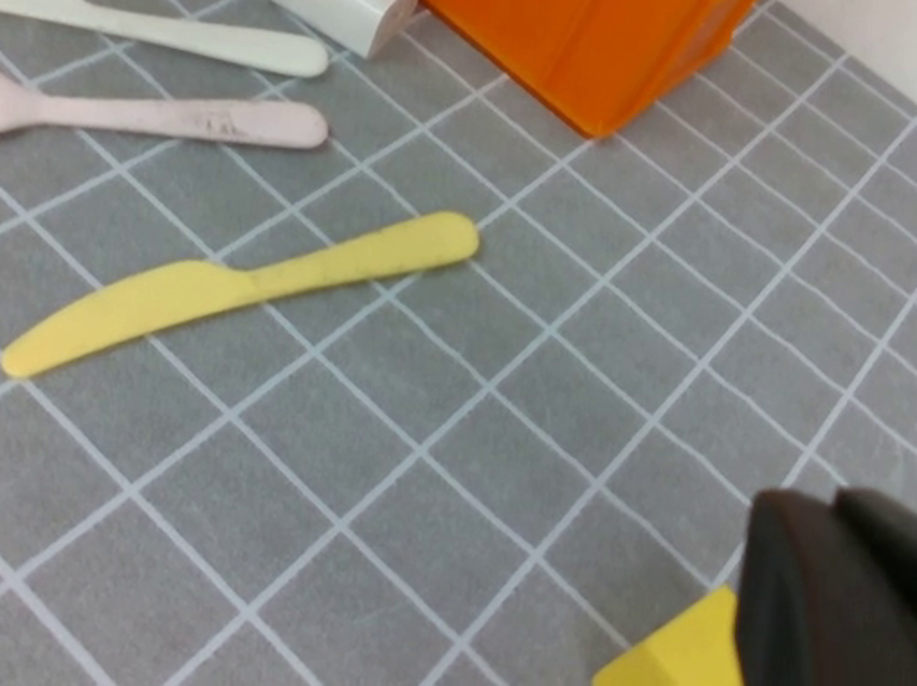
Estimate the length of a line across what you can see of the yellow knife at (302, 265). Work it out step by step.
Physical size: about 17.3 cm
Edge pixels: (13, 343), (471, 221)
Apparent size = sqrt((471 - 13)^2 + (343 - 221)^2) = 474 px
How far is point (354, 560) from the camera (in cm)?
32.7
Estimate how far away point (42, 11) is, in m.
0.43
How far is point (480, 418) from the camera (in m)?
0.37
